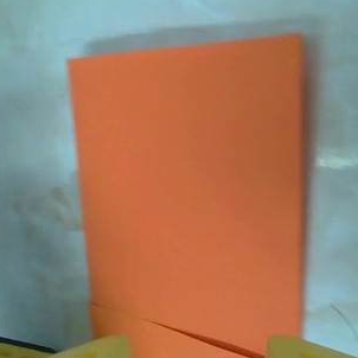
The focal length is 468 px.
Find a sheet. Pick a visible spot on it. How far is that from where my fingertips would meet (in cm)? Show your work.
Where the fingertips would meet: at (200, 357), depth ≈ 9.3 cm
Sheet: at (191, 190), depth ≈ 15.5 cm
Forward = object depth - fingertip depth = 15.5 - 9.3 = 6.2 cm
Right of the fingertips ≈ -0.3 cm
Down from the fingertips ≈ -3.2 cm
Total distance = √(forward² + right² + down²) = √(6.2² + (-0.3)² + (-3.2)²) = 7.0 cm
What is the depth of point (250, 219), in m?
0.142
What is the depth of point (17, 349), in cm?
20.1
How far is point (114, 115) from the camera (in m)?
0.173
